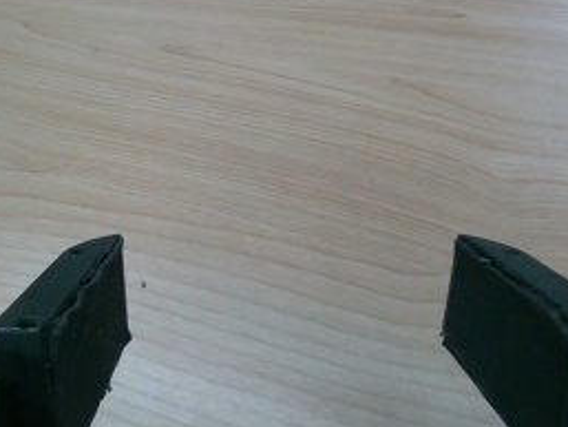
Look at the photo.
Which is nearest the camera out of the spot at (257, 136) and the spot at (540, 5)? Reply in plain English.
Of the spot at (257, 136) and the spot at (540, 5), the shallower in depth is the spot at (257, 136).
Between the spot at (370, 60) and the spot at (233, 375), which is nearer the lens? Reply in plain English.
Between the spot at (233, 375) and the spot at (370, 60), the one that comes first in depth is the spot at (233, 375).
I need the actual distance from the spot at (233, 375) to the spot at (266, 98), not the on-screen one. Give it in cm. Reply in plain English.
Straight-line distance, the spot at (233, 375) to the spot at (266, 98): 12.6 centimeters.
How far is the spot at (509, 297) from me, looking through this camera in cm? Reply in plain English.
The estimated depth of the spot at (509, 297) from the camera is 8.3 centimeters.
